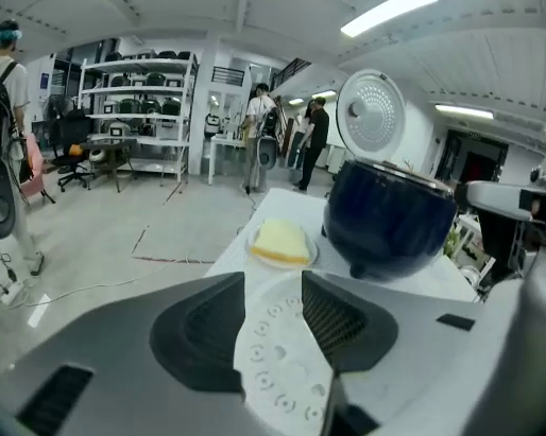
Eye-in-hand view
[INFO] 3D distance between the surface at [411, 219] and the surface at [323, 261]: 19 cm
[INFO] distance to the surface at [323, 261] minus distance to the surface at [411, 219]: 12 cm
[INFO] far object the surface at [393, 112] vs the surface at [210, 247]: the surface at [210, 247]
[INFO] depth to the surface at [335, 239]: 32 cm
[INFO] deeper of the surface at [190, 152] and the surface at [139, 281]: the surface at [190, 152]
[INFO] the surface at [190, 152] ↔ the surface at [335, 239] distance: 303 cm
